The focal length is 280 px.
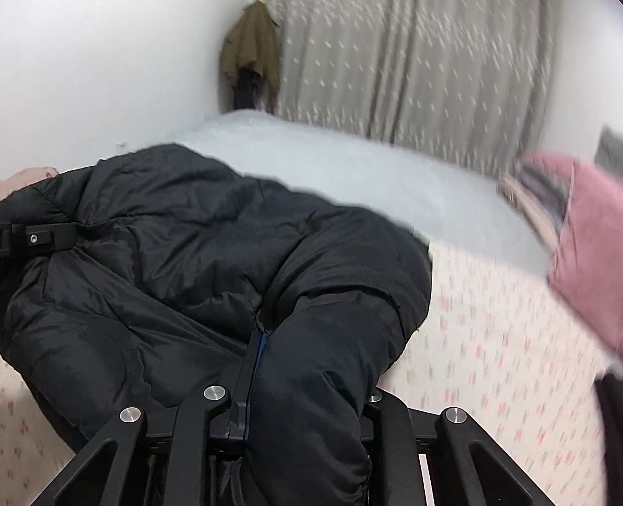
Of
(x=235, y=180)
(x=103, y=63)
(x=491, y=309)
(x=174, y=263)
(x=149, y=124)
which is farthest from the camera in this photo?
(x=149, y=124)

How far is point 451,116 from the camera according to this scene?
1911mm

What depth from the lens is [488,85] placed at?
5.419 ft

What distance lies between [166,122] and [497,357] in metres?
2.224

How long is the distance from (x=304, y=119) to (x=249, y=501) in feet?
8.961

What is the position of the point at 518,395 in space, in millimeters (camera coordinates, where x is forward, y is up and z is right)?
(253, -177, 271)

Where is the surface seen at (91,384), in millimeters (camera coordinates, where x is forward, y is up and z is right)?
(117, -79, -132)

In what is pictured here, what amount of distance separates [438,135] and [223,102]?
6.467 ft

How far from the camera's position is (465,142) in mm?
1946

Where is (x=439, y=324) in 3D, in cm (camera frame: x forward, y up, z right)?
(34.7, -9.5, 17.6)

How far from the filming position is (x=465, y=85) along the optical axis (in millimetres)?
1744

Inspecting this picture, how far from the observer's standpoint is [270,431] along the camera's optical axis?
66 millimetres

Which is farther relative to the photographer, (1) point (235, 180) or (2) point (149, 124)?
(2) point (149, 124)

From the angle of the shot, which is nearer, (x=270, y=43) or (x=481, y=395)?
(x=481, y=395)

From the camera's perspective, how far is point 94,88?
1009mm

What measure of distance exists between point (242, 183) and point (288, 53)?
2673 millimetres

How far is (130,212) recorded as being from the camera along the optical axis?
201 mm

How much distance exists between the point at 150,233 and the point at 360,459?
0.652 feet

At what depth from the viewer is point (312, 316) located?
0.101 metres

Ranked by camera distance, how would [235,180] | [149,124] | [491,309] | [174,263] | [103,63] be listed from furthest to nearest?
1. [149,124]
2. [103,63]
3. [491,309]
4. [235,180]
5. [174,263]

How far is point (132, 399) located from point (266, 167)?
665 millimetres

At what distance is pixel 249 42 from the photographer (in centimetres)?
189.9

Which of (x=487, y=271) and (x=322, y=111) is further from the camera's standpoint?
(x=322, y=111)
